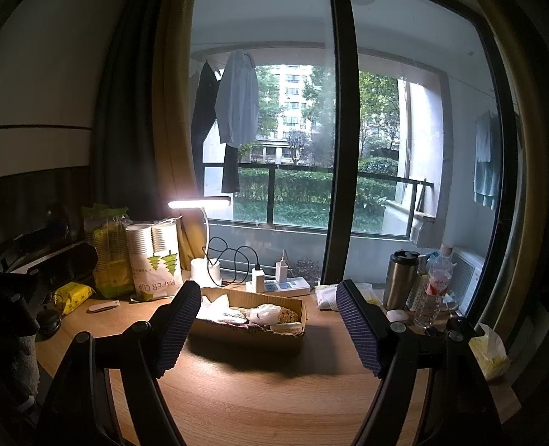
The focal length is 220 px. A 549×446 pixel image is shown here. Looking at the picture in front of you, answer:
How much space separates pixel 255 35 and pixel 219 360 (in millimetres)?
1051

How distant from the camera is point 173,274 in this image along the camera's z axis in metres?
0.56

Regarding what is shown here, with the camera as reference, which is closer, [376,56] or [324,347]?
[324,347]

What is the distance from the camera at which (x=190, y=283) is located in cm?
10.8

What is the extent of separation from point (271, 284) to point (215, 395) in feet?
1.29

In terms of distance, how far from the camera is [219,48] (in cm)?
66.1

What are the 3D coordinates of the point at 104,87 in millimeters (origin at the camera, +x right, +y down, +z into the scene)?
(-538, -433, 440)

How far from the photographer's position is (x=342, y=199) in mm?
684

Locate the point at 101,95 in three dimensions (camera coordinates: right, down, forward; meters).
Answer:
(-0.549, -0.408, 0.447)

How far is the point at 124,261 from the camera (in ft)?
1.66

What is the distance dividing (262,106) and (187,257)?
594mm

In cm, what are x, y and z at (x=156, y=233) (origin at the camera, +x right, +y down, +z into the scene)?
(-30.9, 2.7, 52.0)

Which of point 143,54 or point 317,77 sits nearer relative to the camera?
point 143,54

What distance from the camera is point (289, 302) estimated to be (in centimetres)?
50.8

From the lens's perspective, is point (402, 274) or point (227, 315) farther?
point (402, 274)

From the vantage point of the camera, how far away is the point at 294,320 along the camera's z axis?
0.48 m

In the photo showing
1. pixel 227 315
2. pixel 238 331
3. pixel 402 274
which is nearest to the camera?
pixel 238 331

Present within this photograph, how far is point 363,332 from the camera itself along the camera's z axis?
0.08m

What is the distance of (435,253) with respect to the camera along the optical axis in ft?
1.75

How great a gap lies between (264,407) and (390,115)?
0.96m

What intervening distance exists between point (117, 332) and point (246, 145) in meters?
0.71

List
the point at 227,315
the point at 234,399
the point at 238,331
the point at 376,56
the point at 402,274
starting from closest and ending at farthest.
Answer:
the point at 234,399
the point at 238,331
the point at 227,315
the point at 402,274
the point at 376,56

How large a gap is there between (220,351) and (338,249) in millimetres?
496
